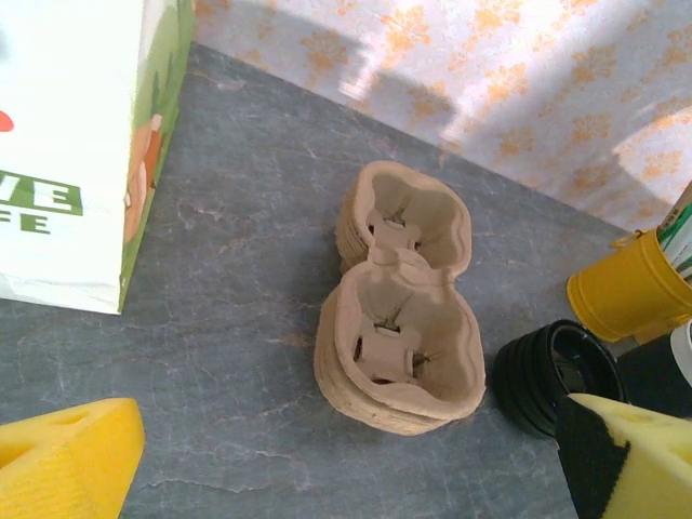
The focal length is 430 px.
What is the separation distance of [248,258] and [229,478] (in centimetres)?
16.2

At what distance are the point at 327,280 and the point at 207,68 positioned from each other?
263mm

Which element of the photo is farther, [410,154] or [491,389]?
[410,154]

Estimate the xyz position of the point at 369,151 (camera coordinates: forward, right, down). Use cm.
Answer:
(49.0, 3.3, -12.5)

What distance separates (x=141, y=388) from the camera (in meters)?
0.269

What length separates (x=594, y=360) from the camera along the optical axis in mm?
374

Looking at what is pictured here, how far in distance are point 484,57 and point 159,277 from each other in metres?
0.426

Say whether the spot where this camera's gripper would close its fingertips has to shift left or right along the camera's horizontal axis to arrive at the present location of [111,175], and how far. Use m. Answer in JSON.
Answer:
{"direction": "left", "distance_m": 0.094}

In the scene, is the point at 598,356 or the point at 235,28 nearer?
the point at 598,356

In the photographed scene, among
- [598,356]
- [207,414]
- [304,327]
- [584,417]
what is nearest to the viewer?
[584,417]

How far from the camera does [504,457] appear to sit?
1.180ft

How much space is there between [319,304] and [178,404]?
13.3cm

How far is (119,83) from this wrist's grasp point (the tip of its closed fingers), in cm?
12.7

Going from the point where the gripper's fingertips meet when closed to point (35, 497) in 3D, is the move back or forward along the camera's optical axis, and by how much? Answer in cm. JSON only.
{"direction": "back", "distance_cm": 2.8}

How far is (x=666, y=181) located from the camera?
24.81 inches

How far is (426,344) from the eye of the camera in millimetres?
320

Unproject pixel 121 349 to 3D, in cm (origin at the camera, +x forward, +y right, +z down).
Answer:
(27.5, -14.3, 5.8)

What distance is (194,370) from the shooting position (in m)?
0.288

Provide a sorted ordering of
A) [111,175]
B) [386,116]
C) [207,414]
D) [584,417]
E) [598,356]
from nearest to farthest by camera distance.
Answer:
[584,417]
[111,175]
[207,414]
[598,356]
[386,116]

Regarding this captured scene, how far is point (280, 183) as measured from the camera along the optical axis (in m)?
0.406

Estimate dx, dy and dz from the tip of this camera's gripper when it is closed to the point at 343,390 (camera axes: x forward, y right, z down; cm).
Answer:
(16.3, 0.0, 4.4)

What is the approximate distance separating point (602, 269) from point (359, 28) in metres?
0.388

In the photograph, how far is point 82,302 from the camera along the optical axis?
26.7cm

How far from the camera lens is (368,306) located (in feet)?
1.040

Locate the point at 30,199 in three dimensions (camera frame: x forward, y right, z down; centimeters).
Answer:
(17.9, -13.2, -2.6)

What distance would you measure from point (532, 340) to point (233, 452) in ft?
0.821
